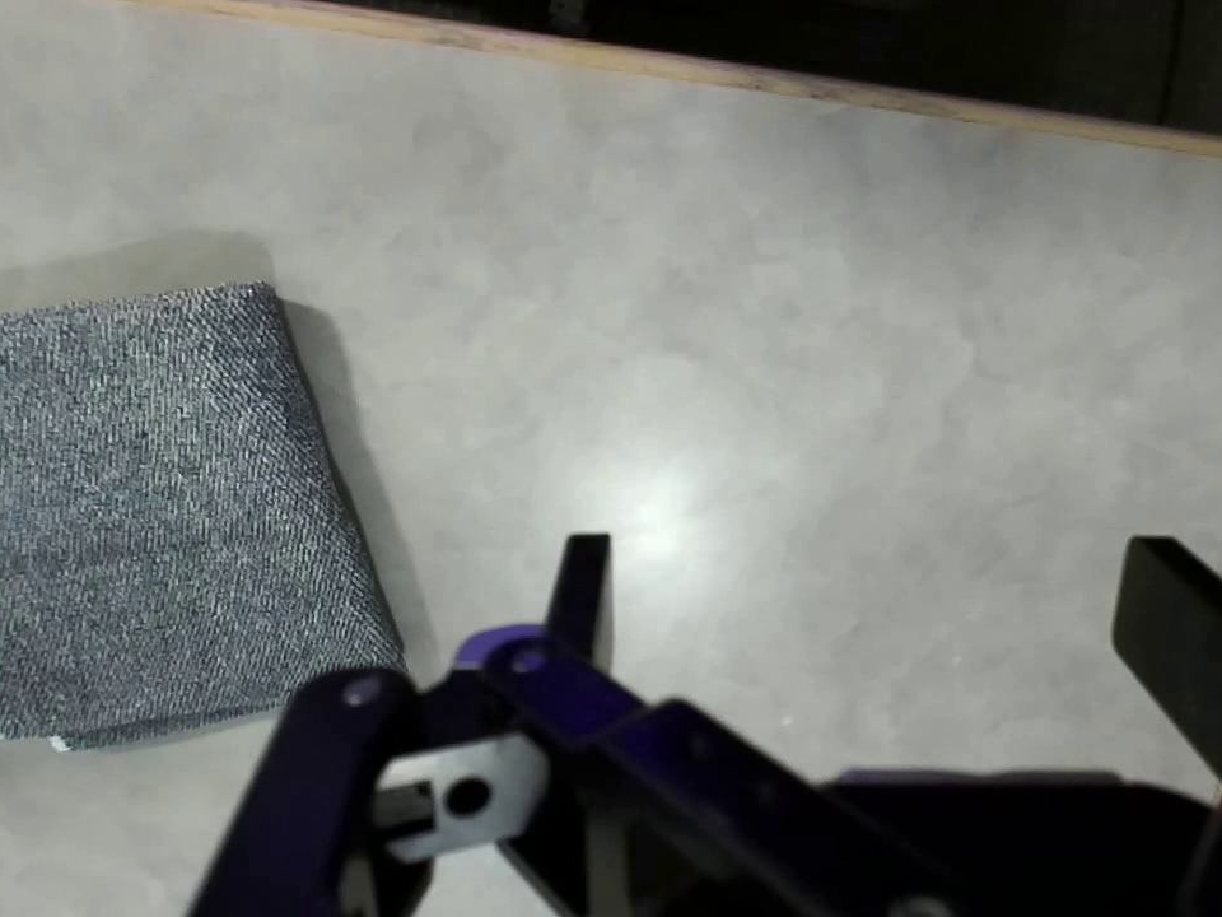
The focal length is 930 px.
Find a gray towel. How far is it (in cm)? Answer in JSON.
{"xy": [106, 437], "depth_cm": 47.2}
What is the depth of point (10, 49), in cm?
44.1
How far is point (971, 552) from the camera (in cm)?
61.7
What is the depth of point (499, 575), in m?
0.573
